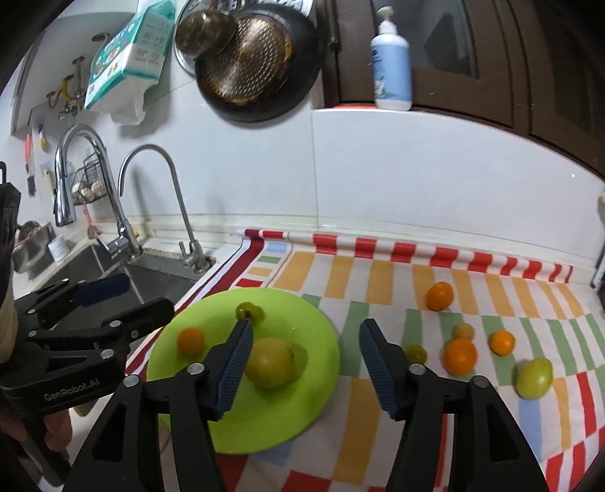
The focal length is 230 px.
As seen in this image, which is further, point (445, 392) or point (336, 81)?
point (336, 81)

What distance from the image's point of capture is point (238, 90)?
10.85 inches

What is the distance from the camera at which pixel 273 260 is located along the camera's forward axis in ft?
1.363

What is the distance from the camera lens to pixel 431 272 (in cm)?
34.7

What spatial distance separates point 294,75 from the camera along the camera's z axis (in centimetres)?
25.3

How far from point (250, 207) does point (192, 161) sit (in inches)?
6.60

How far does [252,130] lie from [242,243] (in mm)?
227

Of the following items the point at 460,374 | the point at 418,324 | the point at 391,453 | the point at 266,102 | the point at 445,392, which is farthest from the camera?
the point at 266,102

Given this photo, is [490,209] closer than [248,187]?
Yes

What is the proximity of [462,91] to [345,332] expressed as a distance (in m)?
0.442

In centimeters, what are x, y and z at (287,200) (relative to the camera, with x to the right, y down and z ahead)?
(-3.2, -10.7, 40.9)

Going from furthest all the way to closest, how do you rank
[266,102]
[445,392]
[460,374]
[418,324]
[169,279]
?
[169,279] > [266,102] > [418,324] > [460,374] > [445,392]

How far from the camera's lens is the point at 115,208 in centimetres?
43.2

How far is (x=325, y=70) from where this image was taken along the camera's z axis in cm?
31.2

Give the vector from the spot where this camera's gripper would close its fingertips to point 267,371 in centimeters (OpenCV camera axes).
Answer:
(-3.5, 6.1, 5.9)

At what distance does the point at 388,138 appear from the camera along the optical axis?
29.9 centimetres

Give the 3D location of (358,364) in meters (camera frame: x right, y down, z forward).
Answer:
(0.057, 0.112, 0.229)

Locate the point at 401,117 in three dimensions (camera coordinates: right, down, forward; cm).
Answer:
(13.9, -20.9, 27.3)

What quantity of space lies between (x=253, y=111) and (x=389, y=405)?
388mm

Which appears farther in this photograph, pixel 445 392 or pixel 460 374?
pixel 460 374

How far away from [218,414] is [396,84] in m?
0.399

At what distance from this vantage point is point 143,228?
568 mm

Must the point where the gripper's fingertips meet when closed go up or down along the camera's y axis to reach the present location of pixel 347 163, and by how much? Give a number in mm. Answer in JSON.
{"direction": "up", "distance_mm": 189}

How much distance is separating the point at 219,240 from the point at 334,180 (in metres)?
0.280

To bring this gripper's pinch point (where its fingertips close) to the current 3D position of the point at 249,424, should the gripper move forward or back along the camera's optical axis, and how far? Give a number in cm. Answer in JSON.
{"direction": "forward", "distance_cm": 3.9}

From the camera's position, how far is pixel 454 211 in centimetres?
32.2

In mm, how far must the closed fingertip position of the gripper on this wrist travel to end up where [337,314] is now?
173
